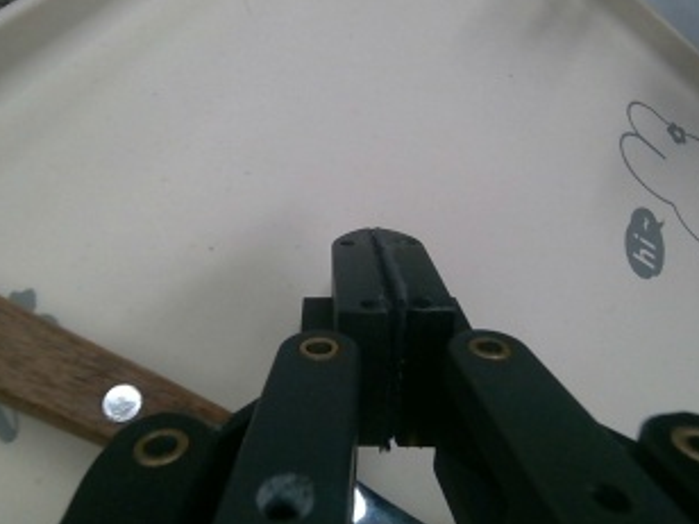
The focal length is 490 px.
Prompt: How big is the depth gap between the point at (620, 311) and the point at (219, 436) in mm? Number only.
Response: 107

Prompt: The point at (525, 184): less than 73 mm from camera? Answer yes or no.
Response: No

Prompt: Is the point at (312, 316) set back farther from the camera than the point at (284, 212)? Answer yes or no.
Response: No

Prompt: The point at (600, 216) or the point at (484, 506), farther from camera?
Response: point at (600, 216)

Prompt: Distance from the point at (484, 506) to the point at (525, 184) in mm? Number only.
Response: 126

